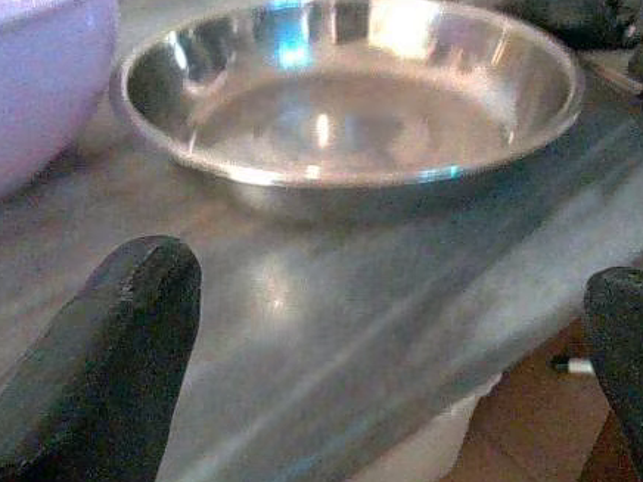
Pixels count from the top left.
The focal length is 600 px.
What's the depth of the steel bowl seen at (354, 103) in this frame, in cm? Approx. 23.6 centimeters
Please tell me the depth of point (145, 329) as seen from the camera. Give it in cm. Approx. 7.7 centimeters
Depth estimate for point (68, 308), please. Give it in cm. Approx. 7.5 centimeters
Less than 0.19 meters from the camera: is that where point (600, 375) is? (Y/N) Y
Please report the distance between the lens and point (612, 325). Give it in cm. Approx. 9.0 centimeters
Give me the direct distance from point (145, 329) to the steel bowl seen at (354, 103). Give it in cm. Approx. 17.5 centimeters
